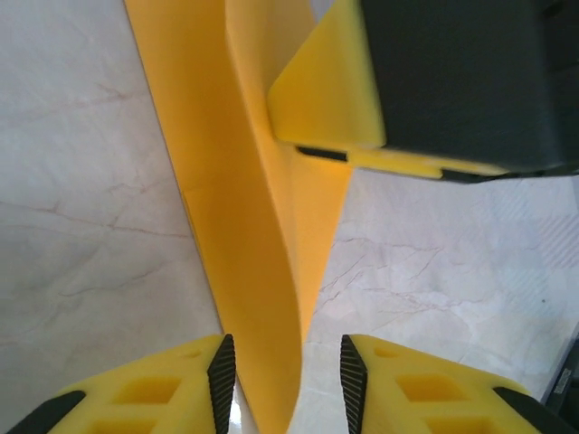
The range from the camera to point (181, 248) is 11 centimeters.
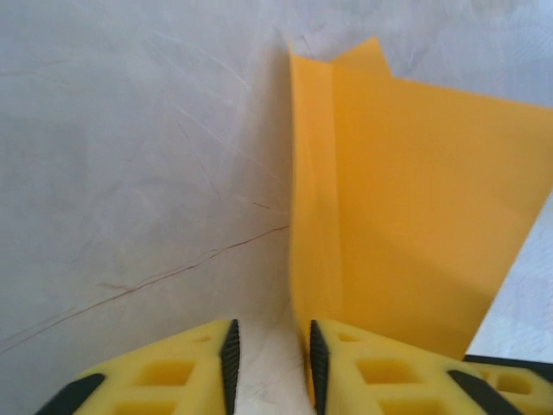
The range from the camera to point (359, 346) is 7 centimeters.
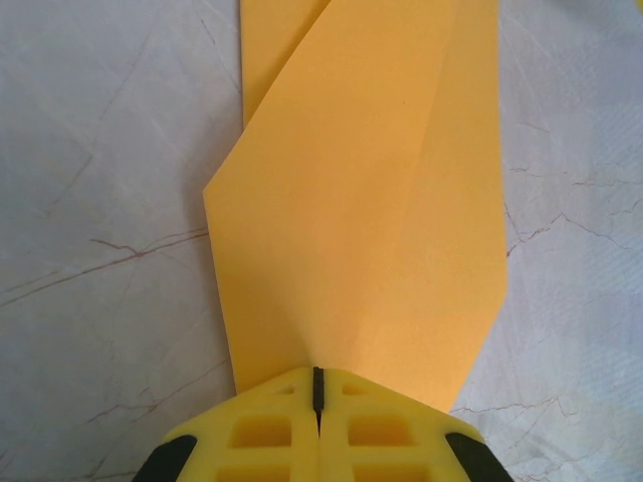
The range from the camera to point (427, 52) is 11 centimeters.
